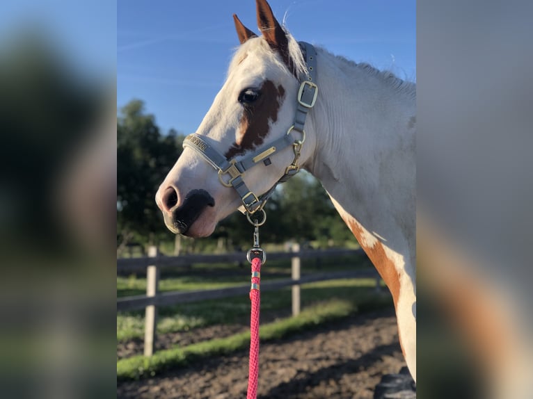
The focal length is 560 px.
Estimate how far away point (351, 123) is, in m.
1.331
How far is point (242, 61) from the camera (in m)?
1.369
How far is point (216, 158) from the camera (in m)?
1.266
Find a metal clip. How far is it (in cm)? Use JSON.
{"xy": [256, 244], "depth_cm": 133.6}
